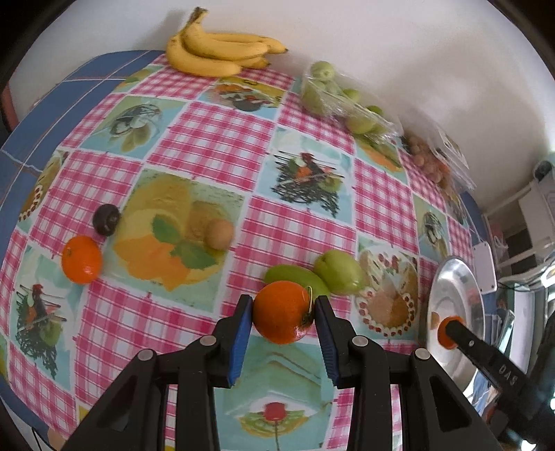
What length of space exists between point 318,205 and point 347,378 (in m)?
0.193

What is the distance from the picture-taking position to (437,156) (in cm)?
29.2

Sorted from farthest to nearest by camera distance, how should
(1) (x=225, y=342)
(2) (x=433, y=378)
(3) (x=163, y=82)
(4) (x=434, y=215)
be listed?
(4) (x=434, y=215), (3) (x=163, y=82), (1) (x=225, y=342), (2) (x=433, y=378)

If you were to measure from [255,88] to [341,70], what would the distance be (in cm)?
16.6

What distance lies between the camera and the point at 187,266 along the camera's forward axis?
16.5cm

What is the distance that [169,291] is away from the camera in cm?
15.3

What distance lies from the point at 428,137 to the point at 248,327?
0.438m

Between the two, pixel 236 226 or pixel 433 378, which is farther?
pixel 236 226

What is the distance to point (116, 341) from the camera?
4.74 inches

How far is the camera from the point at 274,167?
0.230 meters

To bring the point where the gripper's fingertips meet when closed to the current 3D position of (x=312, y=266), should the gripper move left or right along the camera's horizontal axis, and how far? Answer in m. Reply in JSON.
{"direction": "right", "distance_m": 0.031}

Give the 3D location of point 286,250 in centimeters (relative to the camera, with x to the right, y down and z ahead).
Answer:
(0.5, 0.6, 20.0)

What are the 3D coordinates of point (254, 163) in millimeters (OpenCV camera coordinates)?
(-29, -90, 223)

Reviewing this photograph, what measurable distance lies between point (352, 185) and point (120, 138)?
0.304 meters

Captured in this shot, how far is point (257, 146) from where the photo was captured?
0.232 m

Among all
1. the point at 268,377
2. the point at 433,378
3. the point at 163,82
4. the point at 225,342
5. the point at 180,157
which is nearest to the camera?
the point at 433,378

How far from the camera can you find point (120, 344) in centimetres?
12.1

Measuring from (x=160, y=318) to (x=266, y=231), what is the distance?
0.123 meters

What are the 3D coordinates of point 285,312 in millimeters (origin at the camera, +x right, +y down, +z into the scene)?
(2, 34, 103)

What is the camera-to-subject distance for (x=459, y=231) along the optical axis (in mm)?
344

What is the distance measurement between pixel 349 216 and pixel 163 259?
7.95 inches

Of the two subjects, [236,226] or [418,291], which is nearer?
[236,226]

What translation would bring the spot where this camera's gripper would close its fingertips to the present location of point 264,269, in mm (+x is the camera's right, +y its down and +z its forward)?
(-14, -13, 56)

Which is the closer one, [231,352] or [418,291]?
[231,352]

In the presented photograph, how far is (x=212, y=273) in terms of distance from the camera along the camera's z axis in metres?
0.170

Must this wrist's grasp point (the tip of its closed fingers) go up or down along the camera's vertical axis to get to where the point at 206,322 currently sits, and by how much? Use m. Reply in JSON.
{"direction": "down", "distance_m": 0.028}

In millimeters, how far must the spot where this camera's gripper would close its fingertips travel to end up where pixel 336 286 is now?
63
